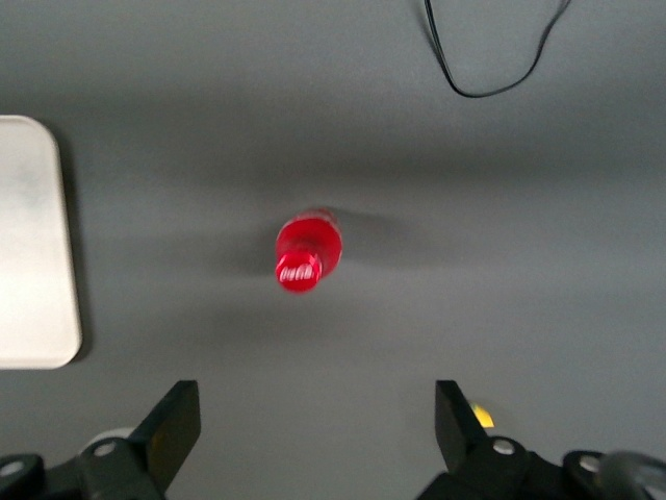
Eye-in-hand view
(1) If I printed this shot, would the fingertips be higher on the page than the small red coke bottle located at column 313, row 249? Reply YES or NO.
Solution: NO
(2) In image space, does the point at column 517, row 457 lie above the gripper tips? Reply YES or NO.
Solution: NO
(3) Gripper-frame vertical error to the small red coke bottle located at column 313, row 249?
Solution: up by 40mm
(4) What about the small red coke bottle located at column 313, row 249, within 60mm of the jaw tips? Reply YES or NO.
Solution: NO
